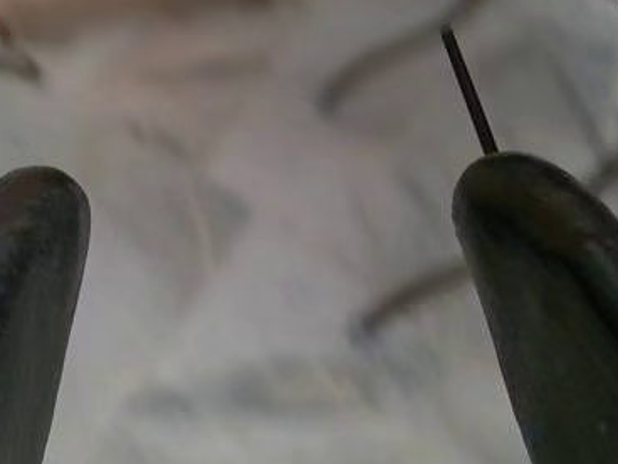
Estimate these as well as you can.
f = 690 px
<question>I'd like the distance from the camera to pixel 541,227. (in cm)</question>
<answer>About 8.6 cm</answer>
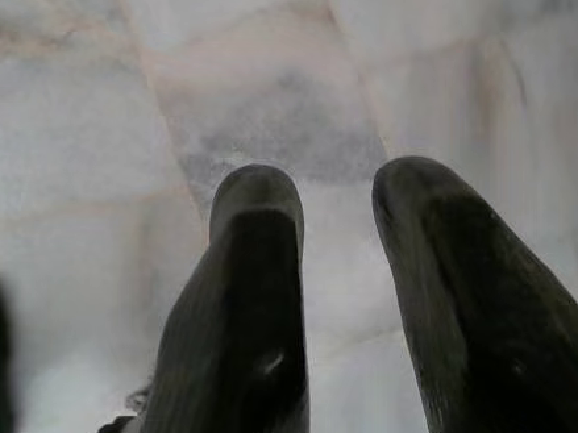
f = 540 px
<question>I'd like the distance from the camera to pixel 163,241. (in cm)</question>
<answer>About 65.4 cm</answer>
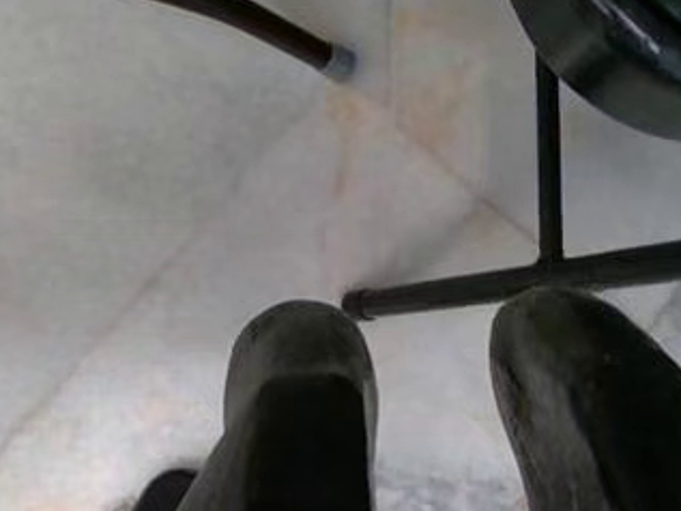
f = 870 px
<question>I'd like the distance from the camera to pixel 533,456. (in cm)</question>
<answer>About 8.8 cm</answer>
